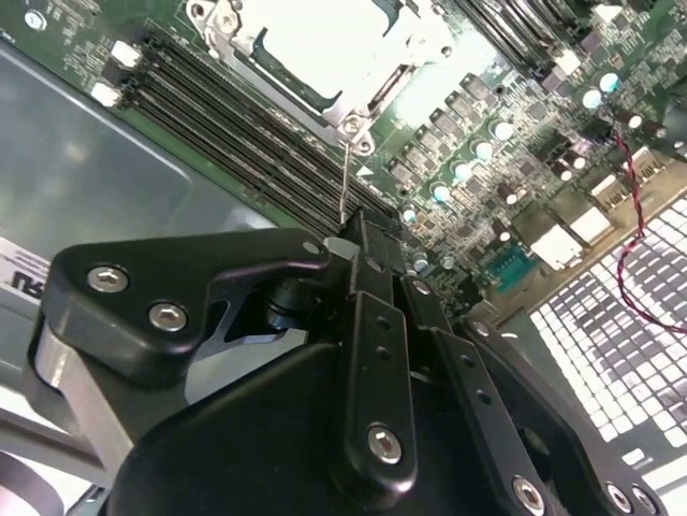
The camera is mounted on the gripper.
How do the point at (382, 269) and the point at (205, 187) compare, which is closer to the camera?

the point at (382, 269)

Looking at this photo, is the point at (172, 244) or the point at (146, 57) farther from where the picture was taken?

the point at (146, 57)

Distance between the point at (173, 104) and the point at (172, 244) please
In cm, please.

about 13.7 centimeters

